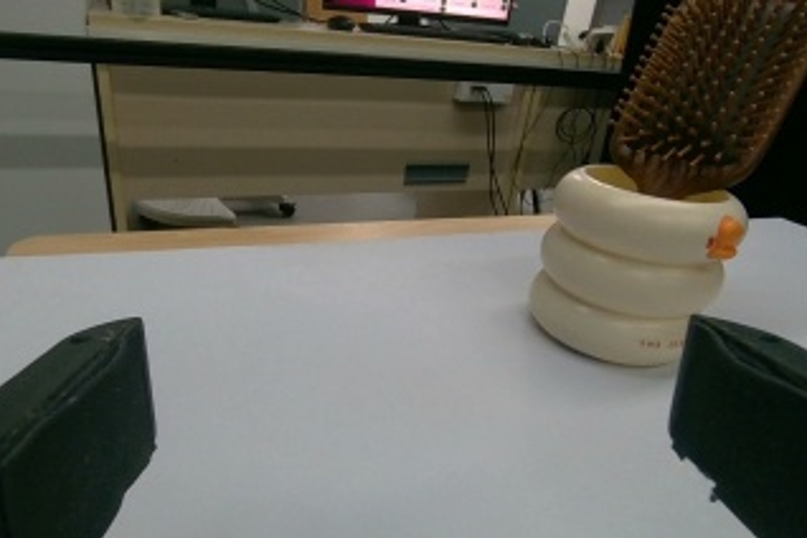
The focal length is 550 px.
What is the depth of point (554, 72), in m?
1.253
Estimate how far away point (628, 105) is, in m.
0.337
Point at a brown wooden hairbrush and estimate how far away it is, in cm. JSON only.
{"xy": [732, 49], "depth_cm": 30.2}
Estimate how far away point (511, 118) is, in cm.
162.4
